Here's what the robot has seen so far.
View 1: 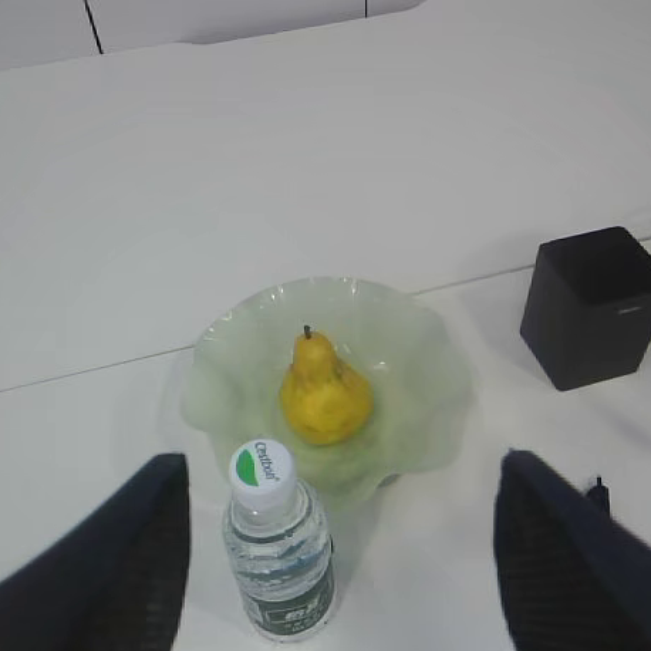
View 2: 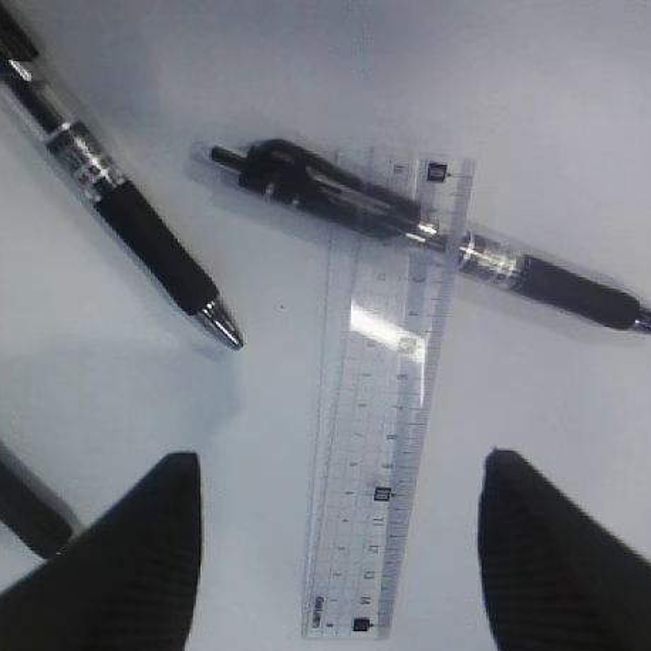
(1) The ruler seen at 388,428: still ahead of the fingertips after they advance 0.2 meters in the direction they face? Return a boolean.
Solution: False
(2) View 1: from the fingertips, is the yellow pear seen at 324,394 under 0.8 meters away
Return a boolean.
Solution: True
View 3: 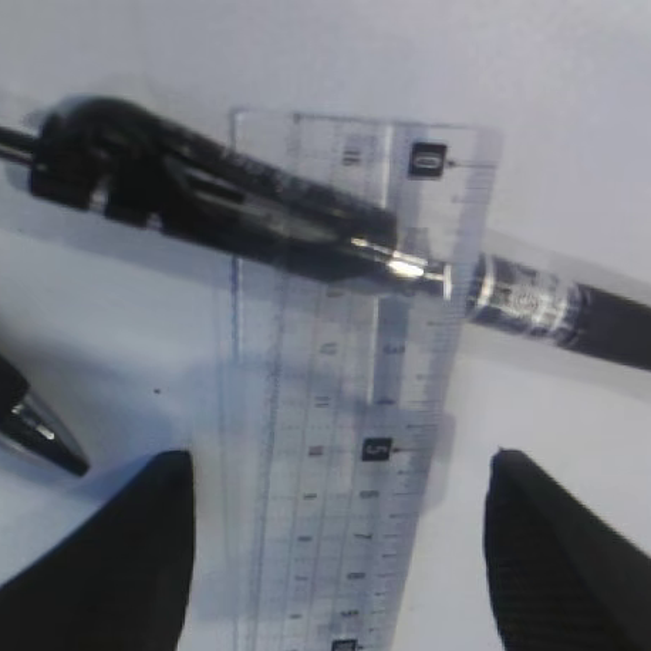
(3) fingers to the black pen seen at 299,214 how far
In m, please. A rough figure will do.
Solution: That's about 0.05 meters.
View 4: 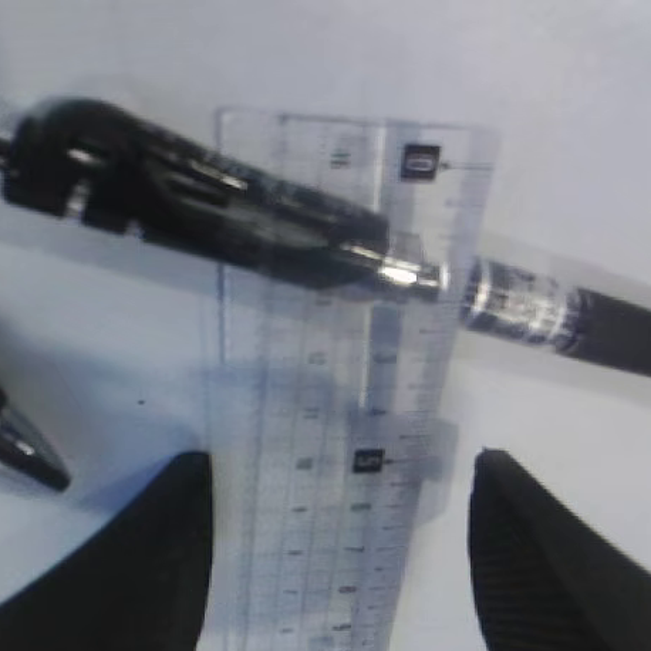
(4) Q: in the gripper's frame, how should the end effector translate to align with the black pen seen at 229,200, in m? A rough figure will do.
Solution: Move 0.02 meters to the left and 0.05 meters up to align with the black pen seen at 229,200.
